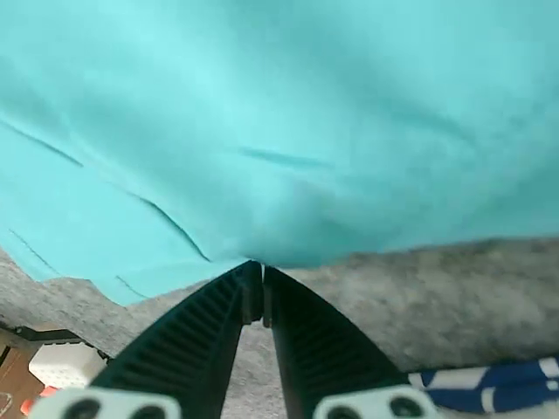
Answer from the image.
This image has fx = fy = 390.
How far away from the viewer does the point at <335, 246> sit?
Roughly 0.117 m from the viewpoint.
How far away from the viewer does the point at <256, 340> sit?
Roughly 0.175 m from the viewpoint.
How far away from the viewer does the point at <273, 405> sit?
Roughly 0.223 m from the viewpoint.
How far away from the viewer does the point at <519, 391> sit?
Roughly 0.125 m from the viewpoint.
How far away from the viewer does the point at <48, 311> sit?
Roughly 0.215 m from the viewpoint.
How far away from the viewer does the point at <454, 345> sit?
Roughly 0.138 m from the viewpoint.
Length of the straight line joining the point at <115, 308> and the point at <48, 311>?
The distance is about 0.056 m.
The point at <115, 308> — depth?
That's 0.189 m.
